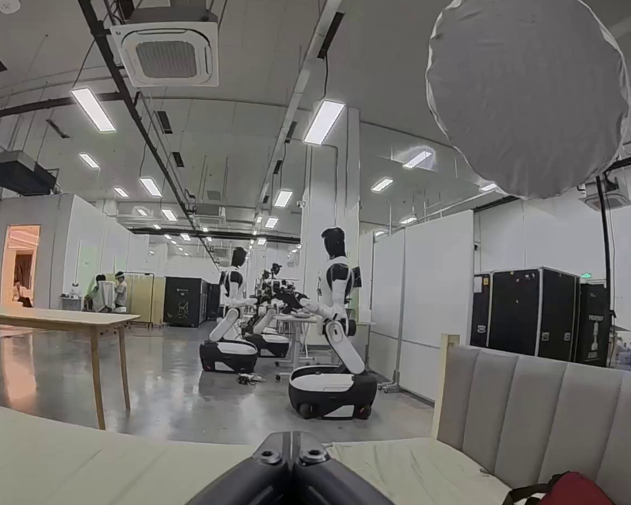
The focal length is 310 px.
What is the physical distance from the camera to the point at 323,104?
12.528 ft

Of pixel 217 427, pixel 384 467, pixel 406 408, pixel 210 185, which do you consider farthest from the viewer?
pixel 210 185

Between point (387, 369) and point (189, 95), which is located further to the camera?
point (189, 95)

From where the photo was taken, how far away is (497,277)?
394.3 centimetres

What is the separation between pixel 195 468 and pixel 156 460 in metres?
0.120

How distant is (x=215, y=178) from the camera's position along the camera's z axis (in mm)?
8904

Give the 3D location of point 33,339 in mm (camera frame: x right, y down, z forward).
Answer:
(-5061, 1337, 3905)

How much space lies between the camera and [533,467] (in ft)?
1.625

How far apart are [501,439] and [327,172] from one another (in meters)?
6.136

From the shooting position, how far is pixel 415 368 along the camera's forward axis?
2891 mm

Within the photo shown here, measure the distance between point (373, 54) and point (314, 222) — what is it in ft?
11.113

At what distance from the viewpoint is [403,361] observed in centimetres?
310.8

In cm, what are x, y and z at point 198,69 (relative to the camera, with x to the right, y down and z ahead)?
(-117.7, -198.8, 284.0)

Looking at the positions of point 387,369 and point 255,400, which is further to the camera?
point 387,369

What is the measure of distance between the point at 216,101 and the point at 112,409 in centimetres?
634.5

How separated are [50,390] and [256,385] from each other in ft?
7.090

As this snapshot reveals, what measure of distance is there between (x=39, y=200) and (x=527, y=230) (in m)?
11.192

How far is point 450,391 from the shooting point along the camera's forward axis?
916 mm

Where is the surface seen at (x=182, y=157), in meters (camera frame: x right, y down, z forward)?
(-3.824, -2.918, 8.455)

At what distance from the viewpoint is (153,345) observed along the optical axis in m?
4.958

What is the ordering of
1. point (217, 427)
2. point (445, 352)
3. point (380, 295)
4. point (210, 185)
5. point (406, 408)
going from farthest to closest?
point (210, 185), point (380, 295), point (406, 408), point (217, 427), point (445, 352)

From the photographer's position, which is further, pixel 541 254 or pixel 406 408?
pixel 541 254

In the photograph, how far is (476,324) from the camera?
164.70 inches
